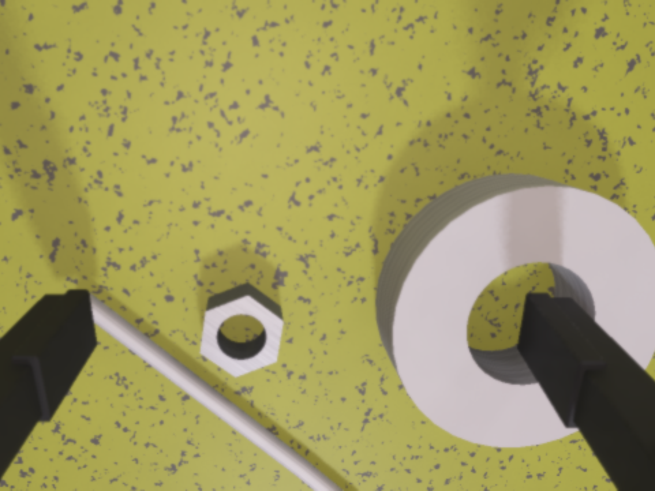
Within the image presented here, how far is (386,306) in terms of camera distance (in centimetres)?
14.3

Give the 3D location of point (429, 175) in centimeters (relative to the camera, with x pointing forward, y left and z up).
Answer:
(14.8, -2.6, 1.8)

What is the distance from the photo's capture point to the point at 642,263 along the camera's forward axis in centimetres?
14.1

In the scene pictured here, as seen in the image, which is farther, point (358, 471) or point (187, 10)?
point (358, 471)

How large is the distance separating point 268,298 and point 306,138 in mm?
42

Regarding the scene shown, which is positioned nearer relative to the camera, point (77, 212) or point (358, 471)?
point (77, 212)

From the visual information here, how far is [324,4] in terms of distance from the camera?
0.13 meters

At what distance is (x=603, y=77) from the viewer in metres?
0.15

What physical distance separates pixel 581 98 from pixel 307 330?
0.09 meters

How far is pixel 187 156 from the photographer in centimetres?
13.8

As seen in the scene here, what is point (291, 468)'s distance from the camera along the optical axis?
0.525 ft

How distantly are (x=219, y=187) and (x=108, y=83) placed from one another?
35mm

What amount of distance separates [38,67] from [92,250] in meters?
0.04

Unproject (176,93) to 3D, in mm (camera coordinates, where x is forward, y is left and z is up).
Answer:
(134, 36, 36)

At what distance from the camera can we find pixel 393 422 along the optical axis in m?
0.17

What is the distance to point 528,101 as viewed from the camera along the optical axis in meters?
0.15
